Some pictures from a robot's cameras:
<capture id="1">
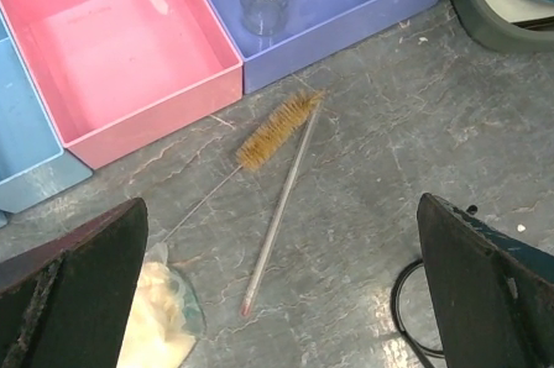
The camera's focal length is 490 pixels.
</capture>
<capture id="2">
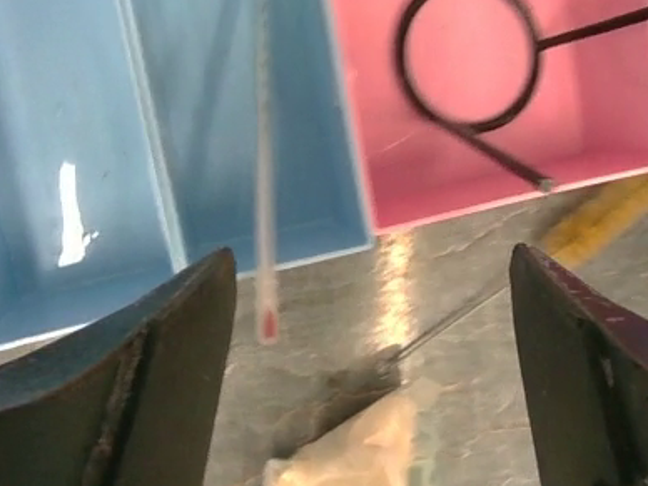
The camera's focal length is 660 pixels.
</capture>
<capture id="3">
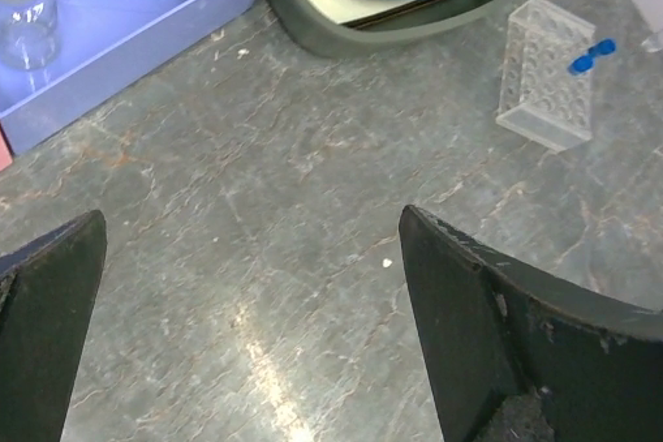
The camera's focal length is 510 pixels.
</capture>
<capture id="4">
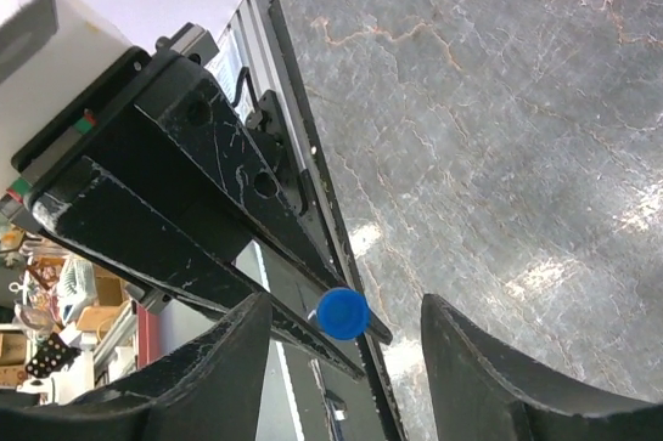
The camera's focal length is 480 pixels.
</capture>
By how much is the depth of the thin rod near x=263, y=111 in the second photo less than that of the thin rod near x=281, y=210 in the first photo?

11.0 cm

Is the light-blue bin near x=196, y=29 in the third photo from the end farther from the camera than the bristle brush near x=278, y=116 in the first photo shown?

Nope

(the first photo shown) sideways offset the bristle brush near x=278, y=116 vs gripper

0.6 cm left

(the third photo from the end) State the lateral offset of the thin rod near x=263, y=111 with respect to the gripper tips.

5.4 cm left

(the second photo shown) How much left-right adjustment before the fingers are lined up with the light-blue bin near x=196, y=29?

8.3 cm left

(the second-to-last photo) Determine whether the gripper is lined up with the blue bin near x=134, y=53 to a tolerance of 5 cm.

Nope

